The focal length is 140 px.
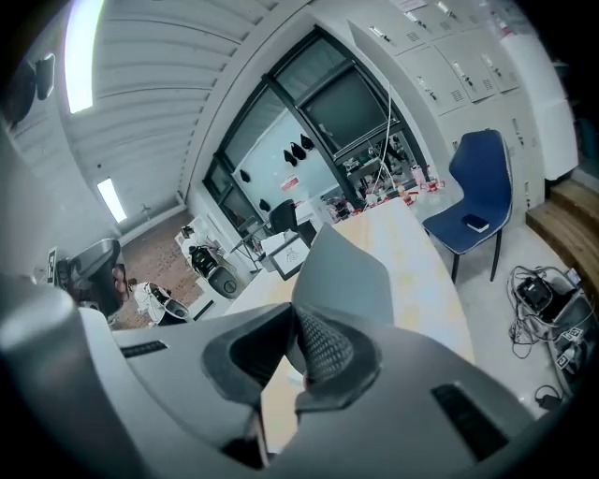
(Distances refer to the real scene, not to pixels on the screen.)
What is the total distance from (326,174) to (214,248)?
1764 mm

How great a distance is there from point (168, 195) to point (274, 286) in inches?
165.86

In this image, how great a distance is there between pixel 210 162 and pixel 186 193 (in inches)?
47.80

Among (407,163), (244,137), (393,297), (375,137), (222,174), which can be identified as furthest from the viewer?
(222,174)

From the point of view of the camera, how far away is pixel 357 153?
1423 mm

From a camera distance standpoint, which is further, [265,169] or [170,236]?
[170,236]

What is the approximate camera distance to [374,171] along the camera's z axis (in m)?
1.541

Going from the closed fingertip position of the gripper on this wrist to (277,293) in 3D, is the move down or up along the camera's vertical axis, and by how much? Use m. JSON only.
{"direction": "down", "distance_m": 0.141}

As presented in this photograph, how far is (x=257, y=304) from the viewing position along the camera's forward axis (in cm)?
46.1

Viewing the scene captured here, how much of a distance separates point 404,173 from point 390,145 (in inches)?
16.92

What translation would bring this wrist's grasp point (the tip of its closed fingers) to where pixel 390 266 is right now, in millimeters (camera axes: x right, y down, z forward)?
(201, 10, 156)

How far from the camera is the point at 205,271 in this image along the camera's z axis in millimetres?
1573

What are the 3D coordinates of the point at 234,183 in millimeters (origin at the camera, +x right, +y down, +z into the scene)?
(-1249, -1028, 2569)

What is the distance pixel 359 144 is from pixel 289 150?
3.109ft

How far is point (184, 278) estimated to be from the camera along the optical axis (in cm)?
302.3

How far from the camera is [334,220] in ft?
5.718

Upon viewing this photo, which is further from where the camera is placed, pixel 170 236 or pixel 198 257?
pixel 170 236

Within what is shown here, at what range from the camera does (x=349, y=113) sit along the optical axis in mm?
1321

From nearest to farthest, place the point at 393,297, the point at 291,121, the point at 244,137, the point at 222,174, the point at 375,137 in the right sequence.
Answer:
the point at 393,297 → the point at 375,137 → the point at 291,121 → the point at 244,137 → the point at 222,174

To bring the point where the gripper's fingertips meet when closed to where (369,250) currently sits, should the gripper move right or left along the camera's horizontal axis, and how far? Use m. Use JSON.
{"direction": "right", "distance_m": 0.197}

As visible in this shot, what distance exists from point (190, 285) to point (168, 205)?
2258 millimetres

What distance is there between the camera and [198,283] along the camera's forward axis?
2922 mm

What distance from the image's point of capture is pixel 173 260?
2948 mm

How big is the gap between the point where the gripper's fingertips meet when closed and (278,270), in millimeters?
405

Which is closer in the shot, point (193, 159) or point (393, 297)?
point (393, 297)

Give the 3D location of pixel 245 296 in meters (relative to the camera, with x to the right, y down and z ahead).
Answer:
(-0.230, 0.266, 0.577)

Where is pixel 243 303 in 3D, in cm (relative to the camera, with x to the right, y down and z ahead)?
(-22.0, 27.7, 52.6)
